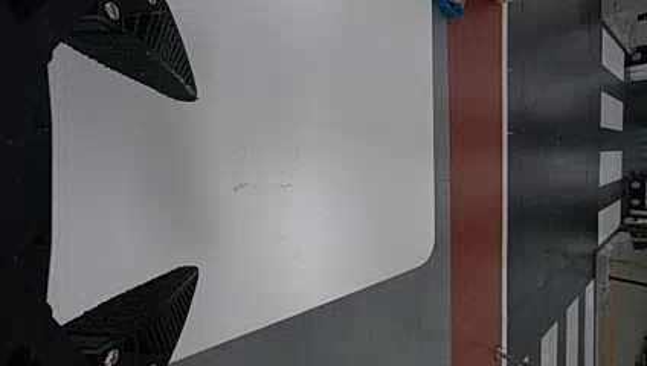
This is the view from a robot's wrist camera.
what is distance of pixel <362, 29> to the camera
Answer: Around 0.397 m.
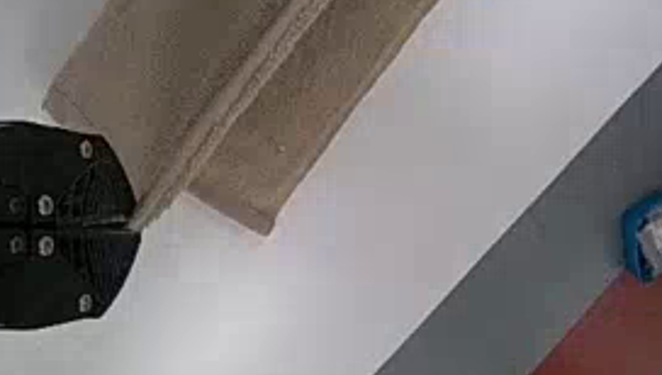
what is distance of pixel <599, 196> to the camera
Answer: Around 1.806 m.
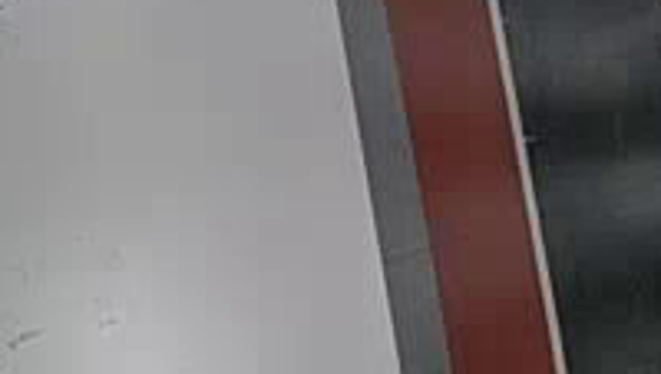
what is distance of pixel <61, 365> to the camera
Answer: Around 0.350 m.
